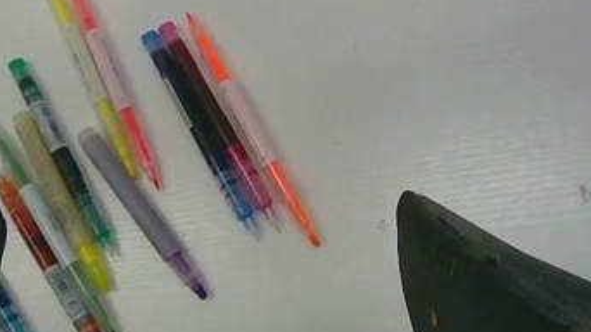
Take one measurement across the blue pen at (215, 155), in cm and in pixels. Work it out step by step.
True size ≈ 12.0 cm
Edge pixels: (151, 32), (258, 237)
Size in the image = sqrt((258 - 151)^2 + (237 - 32)^2) = 231 px
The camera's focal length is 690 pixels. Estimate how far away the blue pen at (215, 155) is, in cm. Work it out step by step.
Depth = focal length * true size / size in the image = 690 * 12.0 / 231 = 35.8 cm
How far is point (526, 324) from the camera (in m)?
0.086
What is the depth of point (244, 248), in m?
0.329
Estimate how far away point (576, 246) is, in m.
0.300
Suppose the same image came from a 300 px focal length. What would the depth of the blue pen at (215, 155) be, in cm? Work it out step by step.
Depth = focal length * true size / size in the image = 300 * 12.0 / 231 = 15.6 cm
